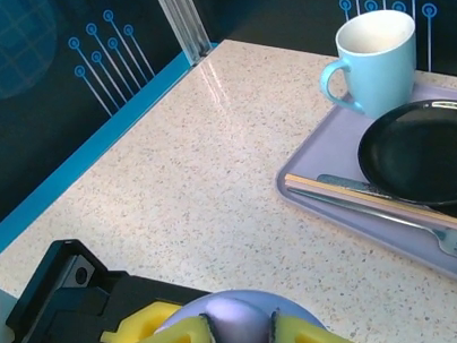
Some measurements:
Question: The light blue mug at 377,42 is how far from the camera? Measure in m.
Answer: 0.508 meters

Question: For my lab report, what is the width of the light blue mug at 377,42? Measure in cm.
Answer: 9.1 centimeters

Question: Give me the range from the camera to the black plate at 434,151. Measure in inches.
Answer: 18.2 inches

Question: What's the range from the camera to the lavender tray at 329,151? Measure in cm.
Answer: 52.3 centimeters

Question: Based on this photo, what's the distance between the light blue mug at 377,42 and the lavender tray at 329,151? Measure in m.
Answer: 0.136 meters

